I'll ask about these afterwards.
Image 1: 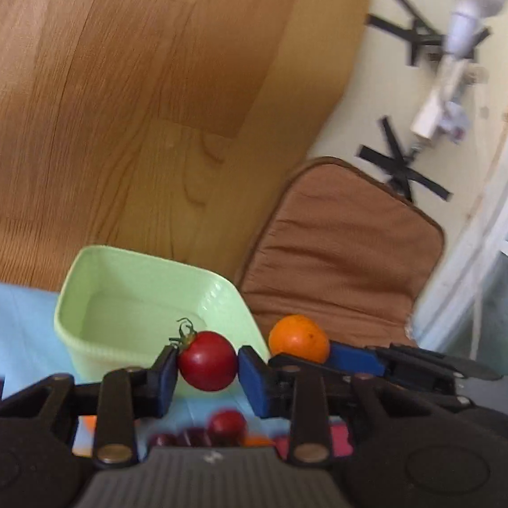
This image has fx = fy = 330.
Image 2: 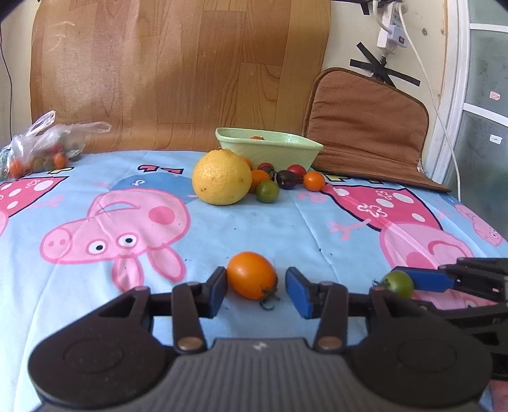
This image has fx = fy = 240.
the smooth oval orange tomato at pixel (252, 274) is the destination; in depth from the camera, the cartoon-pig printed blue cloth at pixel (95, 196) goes closer
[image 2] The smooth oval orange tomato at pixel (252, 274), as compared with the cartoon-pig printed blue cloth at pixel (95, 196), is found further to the right in the image.
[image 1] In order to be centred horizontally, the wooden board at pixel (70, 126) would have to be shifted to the right.
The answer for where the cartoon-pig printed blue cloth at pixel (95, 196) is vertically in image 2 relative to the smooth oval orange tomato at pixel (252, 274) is up.
